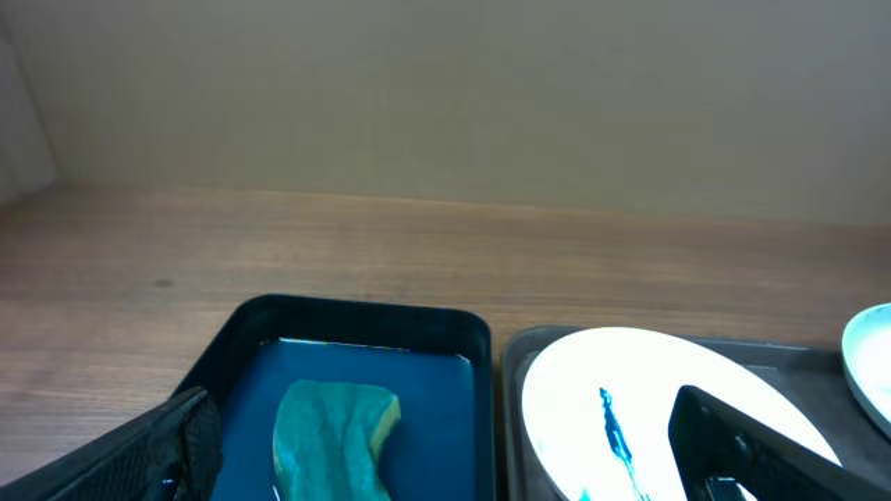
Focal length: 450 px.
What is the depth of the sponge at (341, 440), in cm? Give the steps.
Actual size ~ 6.1 cm
Edges: (273, 440), (383, 440)
Apparent size = 383 - 273 = 110 px
Distance from the camera = focal length * actual size / apparent size = 450 * 6.1 / 110 = 25.0 cm
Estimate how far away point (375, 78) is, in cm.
54.4
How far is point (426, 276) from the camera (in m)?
0.458
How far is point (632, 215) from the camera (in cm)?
61.6
